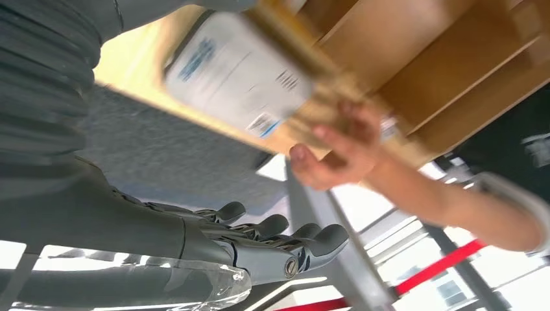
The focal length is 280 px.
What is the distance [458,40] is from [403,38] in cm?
3.9

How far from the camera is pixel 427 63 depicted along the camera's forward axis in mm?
227

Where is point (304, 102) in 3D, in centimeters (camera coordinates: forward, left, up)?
(28.3, -3.1, 5.8)

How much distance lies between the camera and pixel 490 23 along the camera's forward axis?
0.200 metres

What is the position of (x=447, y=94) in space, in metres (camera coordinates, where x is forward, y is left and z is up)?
(0.212, -0.133, 0.050)

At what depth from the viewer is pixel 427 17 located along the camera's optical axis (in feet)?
0.704

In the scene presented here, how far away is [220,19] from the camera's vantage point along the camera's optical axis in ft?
0.638

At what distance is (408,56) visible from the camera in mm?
235

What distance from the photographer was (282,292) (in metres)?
3.383

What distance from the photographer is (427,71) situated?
226 millimetres

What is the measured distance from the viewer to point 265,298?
346.9cm

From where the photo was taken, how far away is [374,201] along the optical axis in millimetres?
3101

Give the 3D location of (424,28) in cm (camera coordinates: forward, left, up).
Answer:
(22.0, -11.9, 10.4)
